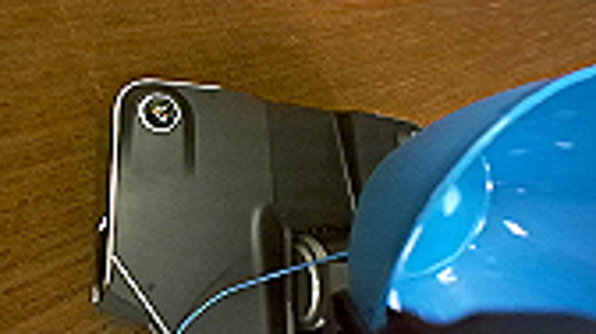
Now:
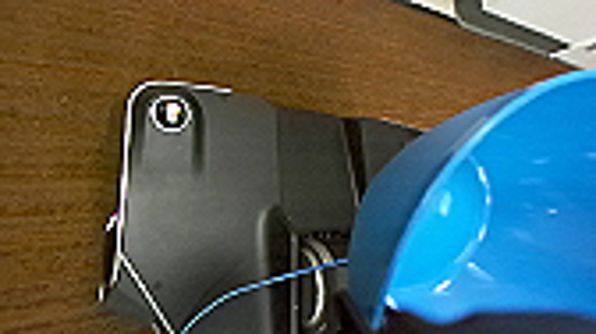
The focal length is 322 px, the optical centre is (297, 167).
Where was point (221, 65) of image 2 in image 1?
[211, 62]
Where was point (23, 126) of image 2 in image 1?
[9, 128]
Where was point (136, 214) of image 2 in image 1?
[127, 215]
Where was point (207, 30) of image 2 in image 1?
[195, 26]
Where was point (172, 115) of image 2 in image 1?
[161, 115]
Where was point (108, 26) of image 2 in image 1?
[93, 24]
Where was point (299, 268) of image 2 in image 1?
[293, 264]
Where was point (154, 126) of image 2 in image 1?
[143, 126]
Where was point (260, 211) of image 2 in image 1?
[254, 208]
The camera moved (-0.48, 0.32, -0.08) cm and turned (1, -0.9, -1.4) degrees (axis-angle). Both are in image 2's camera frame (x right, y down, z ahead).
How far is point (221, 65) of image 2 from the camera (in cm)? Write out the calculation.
Same point in image 1: (211, 62)
Lens distortion: small
Corrected for the turn = (211, 62) rotated by (-1, 0.9, 1.4) degrees = (219, 67)
Disparity in x = 219 - 221 = -2 px, too small to triangulate
Depth ~ 82.6 cm
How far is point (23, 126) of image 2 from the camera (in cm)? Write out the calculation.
Same point in image 1: (9, 128)
Lens distortion: small
Corrected for the turn = (9, 128) rotated by (-1, 0.9, 1.4) degrees = (20, 127)
Disparity in x = 20 - 23 = -3 px, too small to triangulate
Depth ~ 62.2 cm
